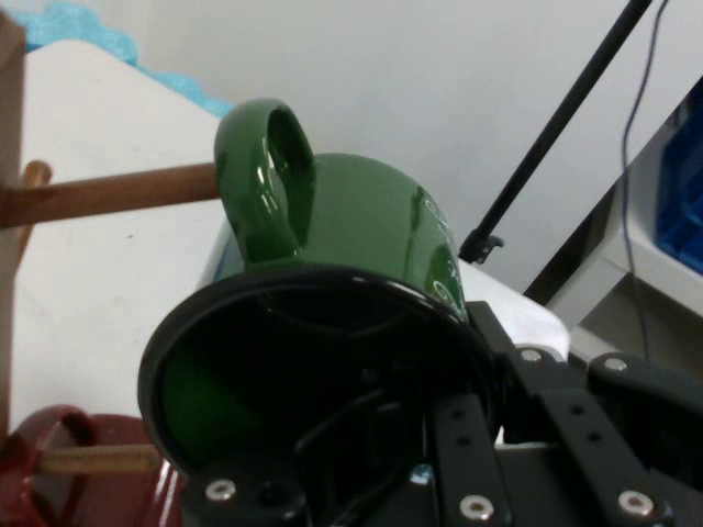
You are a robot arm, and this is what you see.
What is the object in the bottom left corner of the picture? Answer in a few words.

A dark red mug

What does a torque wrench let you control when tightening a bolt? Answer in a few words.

How tightly it is turned

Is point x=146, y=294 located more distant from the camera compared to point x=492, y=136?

No.

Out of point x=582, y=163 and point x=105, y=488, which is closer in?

Point x=105, y=488.

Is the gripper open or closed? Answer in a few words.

Partly open, around a mug

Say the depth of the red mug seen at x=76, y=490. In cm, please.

25.7 centimetres.

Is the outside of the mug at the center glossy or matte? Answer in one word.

Glossy

